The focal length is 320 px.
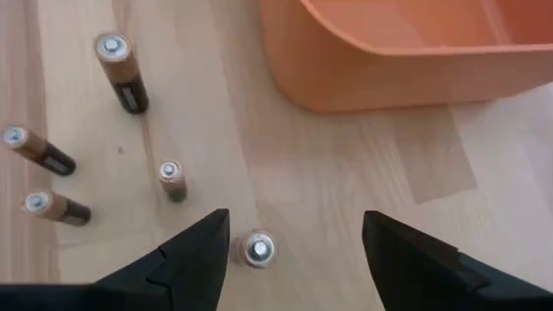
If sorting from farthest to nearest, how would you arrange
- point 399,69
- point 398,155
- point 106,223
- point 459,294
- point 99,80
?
point 398,155, point 99,80, point 106,223, point 399,69, point 459,294

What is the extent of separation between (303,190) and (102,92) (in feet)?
0.38

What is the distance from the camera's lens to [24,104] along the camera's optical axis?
152 millimetres

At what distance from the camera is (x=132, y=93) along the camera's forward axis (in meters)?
0.14

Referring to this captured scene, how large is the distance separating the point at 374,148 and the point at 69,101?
16.6 centimetres

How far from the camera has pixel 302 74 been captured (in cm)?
14.3

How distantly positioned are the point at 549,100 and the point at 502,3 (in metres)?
0.08

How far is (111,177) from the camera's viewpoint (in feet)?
0.49

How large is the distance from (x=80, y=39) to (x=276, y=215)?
14.1cm

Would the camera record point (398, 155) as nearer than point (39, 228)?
No

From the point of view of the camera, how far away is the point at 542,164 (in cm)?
21.0

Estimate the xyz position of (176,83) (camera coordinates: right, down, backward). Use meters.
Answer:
(-0.055, -0.039, -0.173)

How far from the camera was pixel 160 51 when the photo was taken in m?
0.18

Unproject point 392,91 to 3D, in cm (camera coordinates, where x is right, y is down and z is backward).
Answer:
(5.4, -3.0, -14.9)

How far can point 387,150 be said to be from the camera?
0.19 metres

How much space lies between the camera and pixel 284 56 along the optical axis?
145 mm

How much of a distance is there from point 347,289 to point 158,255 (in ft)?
0.39

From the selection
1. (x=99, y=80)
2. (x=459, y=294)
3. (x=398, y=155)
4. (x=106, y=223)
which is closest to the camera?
(x=459, y=294)

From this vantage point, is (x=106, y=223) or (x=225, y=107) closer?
(x=106, y=223)

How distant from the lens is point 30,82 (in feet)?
0.51

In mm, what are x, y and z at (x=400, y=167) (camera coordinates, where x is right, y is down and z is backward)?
(72, 7, -186)

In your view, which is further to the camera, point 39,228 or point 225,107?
point 225,107

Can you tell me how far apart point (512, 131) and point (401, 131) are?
0.08 metres
